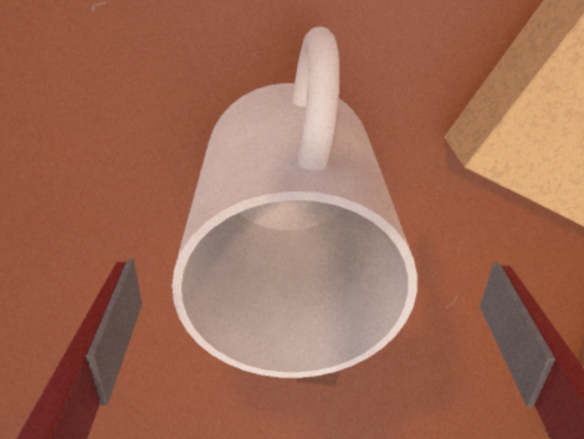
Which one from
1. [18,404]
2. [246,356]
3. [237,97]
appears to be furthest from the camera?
[18,404]

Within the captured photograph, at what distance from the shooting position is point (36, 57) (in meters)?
0.226

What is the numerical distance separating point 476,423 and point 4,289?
345mm

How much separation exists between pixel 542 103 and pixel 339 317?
0.123 m

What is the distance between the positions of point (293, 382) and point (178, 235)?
143 millimetres

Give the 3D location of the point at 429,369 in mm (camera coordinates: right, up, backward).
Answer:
(96, -105, -349)

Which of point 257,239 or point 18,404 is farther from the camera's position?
point 18,404

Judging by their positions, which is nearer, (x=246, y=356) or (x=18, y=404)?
(x=246, y=356)

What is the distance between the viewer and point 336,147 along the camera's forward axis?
184 mm

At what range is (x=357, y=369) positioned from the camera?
0.347m

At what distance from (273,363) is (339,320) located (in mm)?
34

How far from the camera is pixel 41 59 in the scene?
22.6 centimetres

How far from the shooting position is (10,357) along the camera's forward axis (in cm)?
33.2

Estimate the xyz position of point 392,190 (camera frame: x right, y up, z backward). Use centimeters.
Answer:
(5.4, 1.5, -26.9)

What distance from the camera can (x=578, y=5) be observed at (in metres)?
0.194

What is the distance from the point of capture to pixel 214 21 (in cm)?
22.0

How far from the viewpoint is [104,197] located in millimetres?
267
